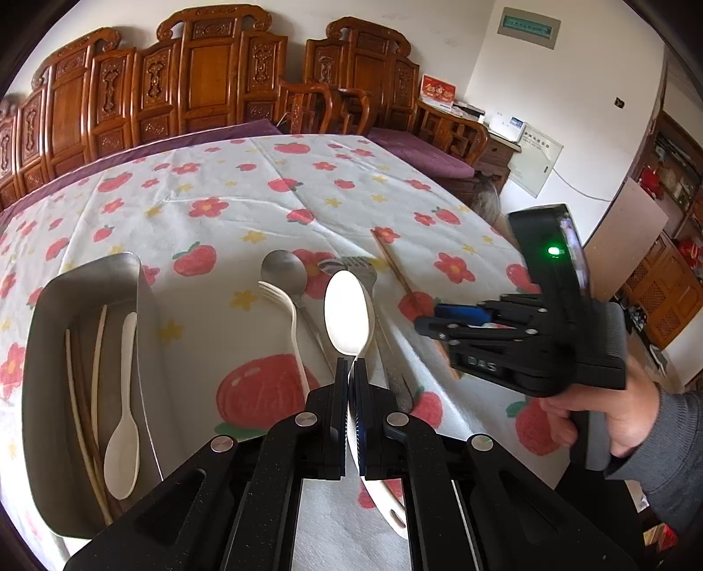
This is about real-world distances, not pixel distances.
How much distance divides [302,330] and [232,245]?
132 mm

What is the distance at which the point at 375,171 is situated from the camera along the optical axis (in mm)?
485

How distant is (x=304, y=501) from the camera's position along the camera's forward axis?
0.133 m

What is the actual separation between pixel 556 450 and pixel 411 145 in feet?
3.865

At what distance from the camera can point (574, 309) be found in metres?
0.108

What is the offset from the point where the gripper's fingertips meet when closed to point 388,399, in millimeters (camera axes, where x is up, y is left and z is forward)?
(-1, -14, -39)

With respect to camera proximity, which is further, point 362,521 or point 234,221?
point 234,221

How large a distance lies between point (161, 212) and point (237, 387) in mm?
273

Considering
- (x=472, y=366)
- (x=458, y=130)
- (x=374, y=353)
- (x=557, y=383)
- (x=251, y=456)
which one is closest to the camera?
(x=251, y=456)

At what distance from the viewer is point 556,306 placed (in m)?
0.116

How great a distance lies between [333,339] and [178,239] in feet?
0.741

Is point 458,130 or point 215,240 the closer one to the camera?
point 215,240

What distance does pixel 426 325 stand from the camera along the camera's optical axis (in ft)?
0.740

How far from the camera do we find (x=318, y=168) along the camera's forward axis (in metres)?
0.445

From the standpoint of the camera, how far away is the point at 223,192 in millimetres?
337

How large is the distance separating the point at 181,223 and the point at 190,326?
161 mm

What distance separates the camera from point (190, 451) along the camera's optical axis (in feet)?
0.441

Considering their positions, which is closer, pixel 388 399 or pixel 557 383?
pixel 388 399

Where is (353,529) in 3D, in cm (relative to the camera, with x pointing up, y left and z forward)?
(-14.5, -0.1, 12.5)

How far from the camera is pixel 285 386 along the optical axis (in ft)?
0.604

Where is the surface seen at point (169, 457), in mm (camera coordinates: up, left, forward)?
(-85, 97, 102)

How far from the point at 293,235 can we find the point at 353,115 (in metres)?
0.754

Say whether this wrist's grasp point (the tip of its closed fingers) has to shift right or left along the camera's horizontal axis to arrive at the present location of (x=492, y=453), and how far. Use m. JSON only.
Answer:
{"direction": "right", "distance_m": 0.039}

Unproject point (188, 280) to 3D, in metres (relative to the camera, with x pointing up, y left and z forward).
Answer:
(0.017, 0.156, 0.226)

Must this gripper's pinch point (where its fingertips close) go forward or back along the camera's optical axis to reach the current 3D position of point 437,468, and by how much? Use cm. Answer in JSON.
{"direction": "back", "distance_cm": 7.3}

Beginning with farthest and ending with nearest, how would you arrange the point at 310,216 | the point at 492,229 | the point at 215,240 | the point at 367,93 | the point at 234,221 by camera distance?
the point at 367,93
the point at 492,229
the point at 310,216
the point at 234,221
the point at 215,240

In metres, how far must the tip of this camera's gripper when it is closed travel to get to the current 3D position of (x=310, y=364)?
0.077
